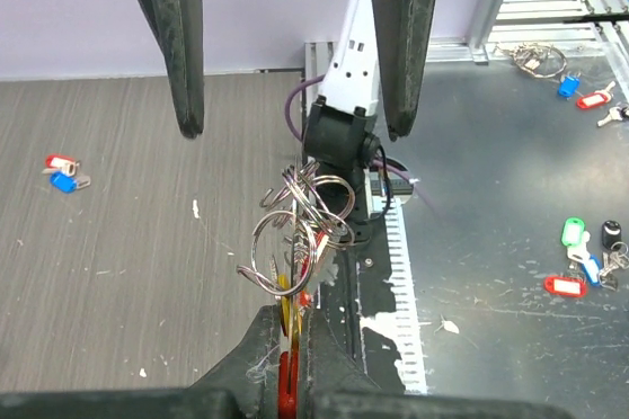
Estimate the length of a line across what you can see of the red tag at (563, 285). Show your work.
Physical span: about 5.1 cm
Edge pixels: (543, 283), (586, 289)
Span in the image = sqrt((586 - 543)^2 + (289 - 283)^2) = 43 px
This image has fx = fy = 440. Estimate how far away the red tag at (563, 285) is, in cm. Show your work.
Depth = focal length * physical span / span in the image = 440 * 5.1 / 43 = 52.2 cm
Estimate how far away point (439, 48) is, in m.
0.751
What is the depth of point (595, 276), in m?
0.547
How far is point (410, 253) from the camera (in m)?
0.576
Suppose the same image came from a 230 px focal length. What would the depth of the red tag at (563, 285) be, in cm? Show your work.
Depth = focal length * physical span / span in the image = 230 * 5.1 / 43 = 27.3 cm
